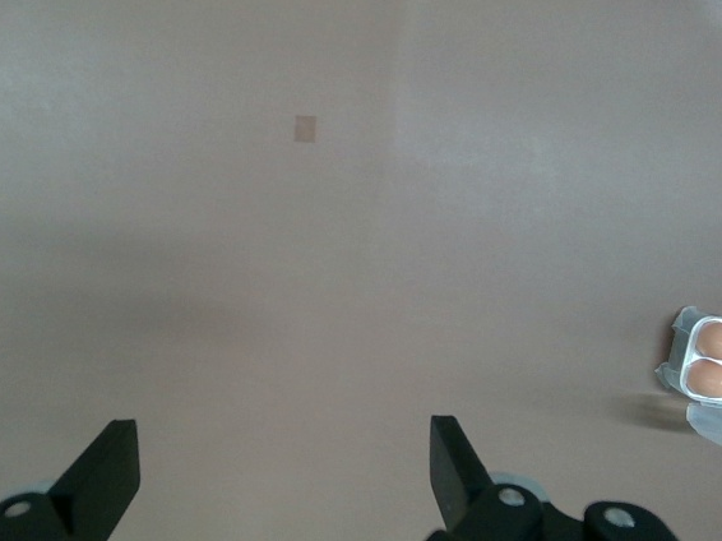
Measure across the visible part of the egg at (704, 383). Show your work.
Real size ≈ 4.0 cm
Endpoints: (704, 360), (704, 396)
Size in the image = 396 - 360 = 36 px
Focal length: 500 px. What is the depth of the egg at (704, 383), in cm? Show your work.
Depth = focal length * real size / size in the image = 500 * 4.0 / 36 = 55.6 cm
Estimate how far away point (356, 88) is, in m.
0.56
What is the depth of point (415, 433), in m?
0.60
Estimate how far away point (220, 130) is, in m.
0.56
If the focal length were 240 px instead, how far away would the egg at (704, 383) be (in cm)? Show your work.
Depth = focal length * real size / size in the image = 240 * 4.0 / 36 = 26.7 cm
